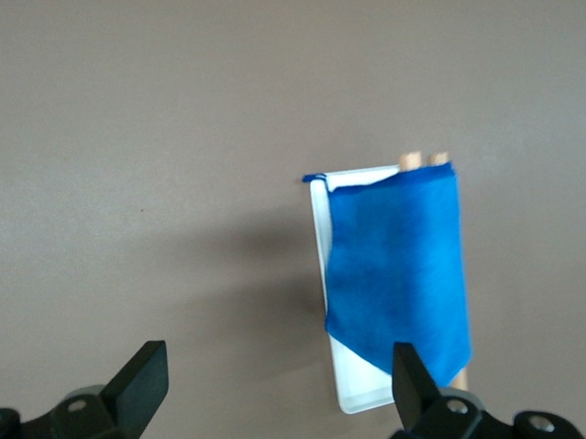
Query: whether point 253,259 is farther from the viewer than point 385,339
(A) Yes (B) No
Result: A
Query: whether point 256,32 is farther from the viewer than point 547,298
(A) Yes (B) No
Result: B
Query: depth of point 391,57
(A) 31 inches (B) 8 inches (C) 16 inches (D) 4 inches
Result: C
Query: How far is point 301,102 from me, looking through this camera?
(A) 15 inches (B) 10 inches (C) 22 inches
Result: A
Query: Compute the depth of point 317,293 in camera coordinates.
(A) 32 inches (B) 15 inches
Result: B
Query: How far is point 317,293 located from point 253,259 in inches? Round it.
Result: 3 inches
